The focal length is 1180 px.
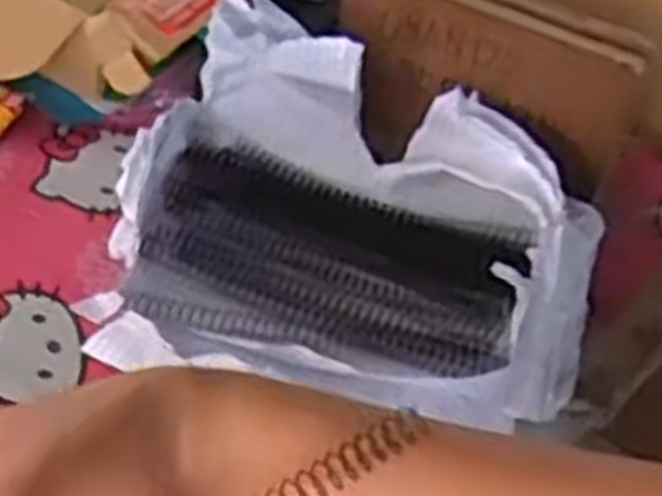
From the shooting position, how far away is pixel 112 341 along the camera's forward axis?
2.053 ft

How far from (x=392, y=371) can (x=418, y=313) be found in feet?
0.185

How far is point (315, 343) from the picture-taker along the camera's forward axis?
663 millimetres

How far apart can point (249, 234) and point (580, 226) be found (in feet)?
0.623

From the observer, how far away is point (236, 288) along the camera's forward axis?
2.234ft

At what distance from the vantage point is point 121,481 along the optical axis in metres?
0.353

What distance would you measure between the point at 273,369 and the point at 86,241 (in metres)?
0.146

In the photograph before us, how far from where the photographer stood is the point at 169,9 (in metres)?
0.758

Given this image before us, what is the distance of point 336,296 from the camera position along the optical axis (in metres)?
0.697

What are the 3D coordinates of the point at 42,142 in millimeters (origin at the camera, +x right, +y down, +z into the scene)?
(-186, -68, 748)

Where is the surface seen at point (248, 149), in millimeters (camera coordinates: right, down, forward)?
(-52, -62, 740)

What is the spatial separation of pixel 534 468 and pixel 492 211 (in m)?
0.316

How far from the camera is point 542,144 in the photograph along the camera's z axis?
693 millimetres

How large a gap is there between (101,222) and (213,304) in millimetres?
102

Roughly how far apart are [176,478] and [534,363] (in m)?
0.283

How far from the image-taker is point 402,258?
0.720m

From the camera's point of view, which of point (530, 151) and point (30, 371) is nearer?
point (30, 371)

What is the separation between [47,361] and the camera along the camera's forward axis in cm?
62.9

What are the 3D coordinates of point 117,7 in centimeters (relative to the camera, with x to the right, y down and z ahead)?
(-13.7, -15.6, 75.0)
